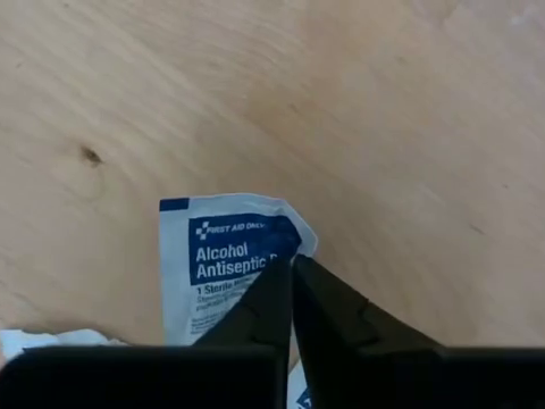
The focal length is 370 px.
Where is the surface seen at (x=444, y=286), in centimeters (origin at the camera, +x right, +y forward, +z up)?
(4.9, 10.7, -2.3)

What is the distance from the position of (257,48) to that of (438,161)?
0.056m

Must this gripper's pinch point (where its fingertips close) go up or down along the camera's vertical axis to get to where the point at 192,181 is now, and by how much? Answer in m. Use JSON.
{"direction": "up", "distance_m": 0.026}

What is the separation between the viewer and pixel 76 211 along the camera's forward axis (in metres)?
0.104

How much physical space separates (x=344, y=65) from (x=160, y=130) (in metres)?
0.051

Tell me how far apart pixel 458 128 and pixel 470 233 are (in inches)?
1.13

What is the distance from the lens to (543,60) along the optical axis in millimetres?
94

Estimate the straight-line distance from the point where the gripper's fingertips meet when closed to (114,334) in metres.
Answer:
0.058

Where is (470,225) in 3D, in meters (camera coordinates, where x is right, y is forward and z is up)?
(0.054, 0.103, -0.006)

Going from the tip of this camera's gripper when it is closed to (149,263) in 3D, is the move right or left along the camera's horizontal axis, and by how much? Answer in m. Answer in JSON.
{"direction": "left", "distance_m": 0.041}

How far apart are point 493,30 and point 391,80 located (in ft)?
0.087

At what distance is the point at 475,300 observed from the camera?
10.8cm

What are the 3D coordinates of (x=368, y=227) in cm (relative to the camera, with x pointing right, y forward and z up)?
(2.6, 10.4, -0.7)

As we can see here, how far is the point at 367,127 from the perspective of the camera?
0.322 ft

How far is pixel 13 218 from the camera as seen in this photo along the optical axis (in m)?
0.105

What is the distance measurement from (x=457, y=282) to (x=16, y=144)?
0.429 ft

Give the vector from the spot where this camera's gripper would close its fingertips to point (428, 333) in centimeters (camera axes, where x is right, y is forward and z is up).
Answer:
(4.1, 0.1, -1.9)

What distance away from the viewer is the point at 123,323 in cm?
11.1

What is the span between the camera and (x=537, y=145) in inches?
3.88

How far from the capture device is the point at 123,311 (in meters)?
0.110

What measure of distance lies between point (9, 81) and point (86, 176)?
0.033 metres

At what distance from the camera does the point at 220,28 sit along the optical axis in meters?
0.093
